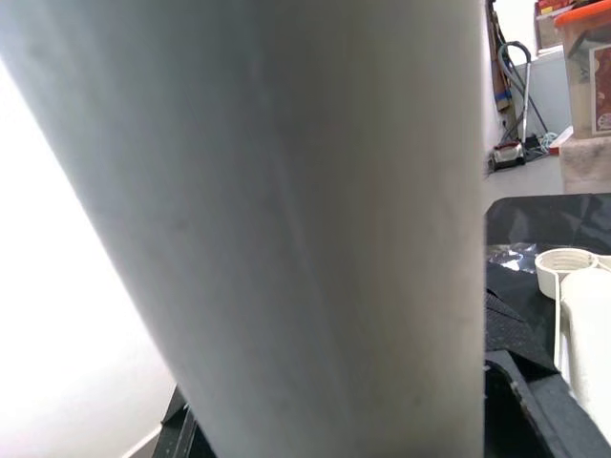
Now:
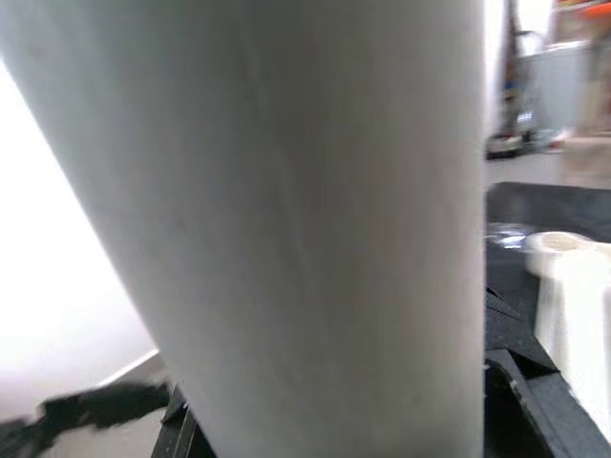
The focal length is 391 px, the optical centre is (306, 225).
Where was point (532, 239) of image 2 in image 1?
[540, 259]
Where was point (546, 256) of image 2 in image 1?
[556, 276]
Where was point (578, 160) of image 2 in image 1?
[581, 164]
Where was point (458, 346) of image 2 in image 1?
on the gripper
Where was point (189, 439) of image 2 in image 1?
on the gripper
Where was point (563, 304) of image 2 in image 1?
[579, 333]
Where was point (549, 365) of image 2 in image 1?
on the gripper
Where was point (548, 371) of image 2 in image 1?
on the gripper
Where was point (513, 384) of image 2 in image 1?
on the gripper
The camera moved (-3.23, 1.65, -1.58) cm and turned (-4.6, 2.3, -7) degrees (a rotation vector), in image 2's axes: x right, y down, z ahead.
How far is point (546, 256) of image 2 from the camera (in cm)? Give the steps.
Match in image 1: (556, 276)
Lens distortion: small
Corrected for the turn = (556, 276) rotated by (4.6, -2.3, 7) degrees = (526, 272)
Shift in x = 526 − 546 = -20 px
Pixels from centre = 526 − 306 = 220 px
Depth = (focal length × move right − pixels from centre × move ahead) ÷ shift = (391 × (-3.23) − 220 × (-1.58)) ÷ (-20) = (-1262.93 − (-347.6)) ÷ (-20) = -915.33 ÷ (-20) = 45.8 cm
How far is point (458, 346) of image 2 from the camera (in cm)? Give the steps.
Match in image 1: it moves with the camera, so can't triangulate
Estimated depth ≈ 5.9 cm
